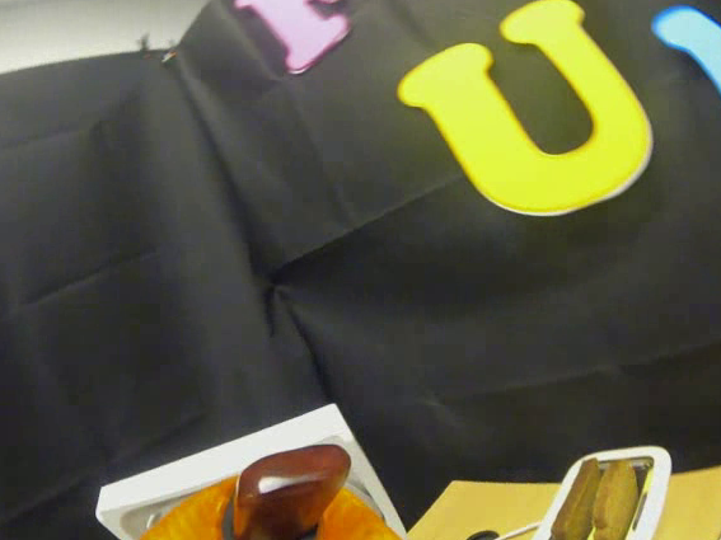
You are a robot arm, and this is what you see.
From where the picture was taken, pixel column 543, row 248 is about 20.4in away.
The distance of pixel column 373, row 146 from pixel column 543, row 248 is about 11.9in.
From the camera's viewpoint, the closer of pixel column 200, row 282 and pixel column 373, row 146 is pixel column 373, row 146.
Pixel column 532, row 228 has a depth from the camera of 20.5in.
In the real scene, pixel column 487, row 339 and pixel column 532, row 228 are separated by 7.9in, point to point.
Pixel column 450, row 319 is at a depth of 24.7in.
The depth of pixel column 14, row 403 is 24.5in.
